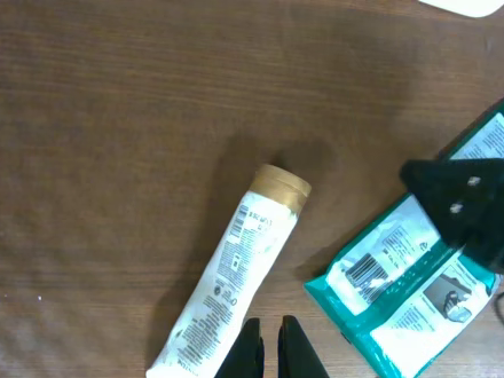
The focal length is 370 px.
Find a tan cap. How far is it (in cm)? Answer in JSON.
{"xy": [277, 183], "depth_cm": 29.2}
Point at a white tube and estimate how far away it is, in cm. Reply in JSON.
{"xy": [180, 373], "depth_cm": 29.2}
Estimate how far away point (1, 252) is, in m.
0.30
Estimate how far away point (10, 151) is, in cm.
30.5
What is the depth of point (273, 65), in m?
0.34
